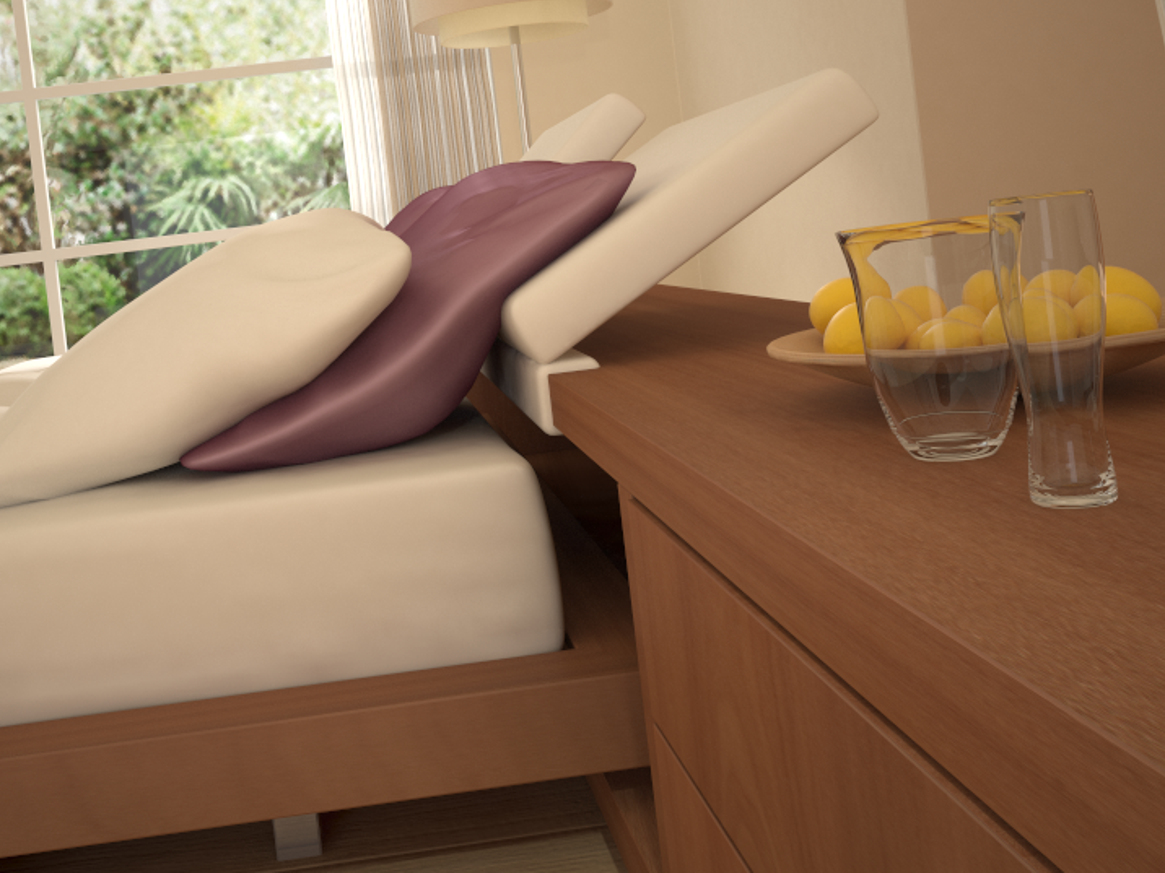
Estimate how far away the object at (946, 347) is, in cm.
87.6
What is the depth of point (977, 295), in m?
1.077
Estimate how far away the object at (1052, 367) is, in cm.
72.1
